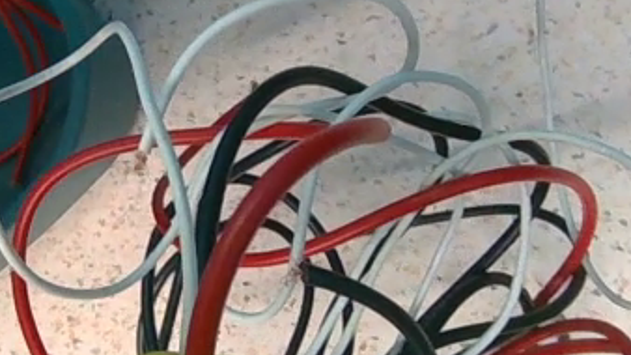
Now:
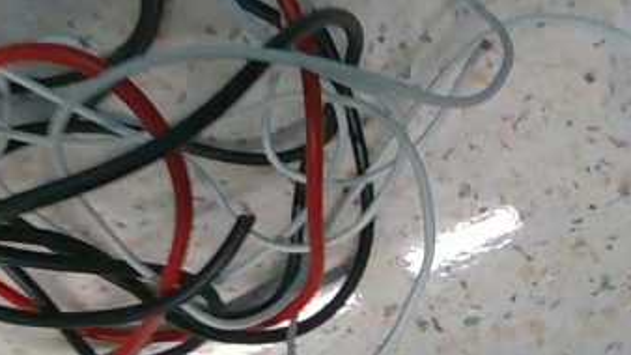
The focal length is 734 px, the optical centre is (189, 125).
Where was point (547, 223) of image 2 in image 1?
out of view
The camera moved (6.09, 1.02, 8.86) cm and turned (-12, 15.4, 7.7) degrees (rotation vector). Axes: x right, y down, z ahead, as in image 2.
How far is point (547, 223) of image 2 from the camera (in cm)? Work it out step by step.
In image 1: out of view, so can't triangulate
Depth ≈ 17.4 cm
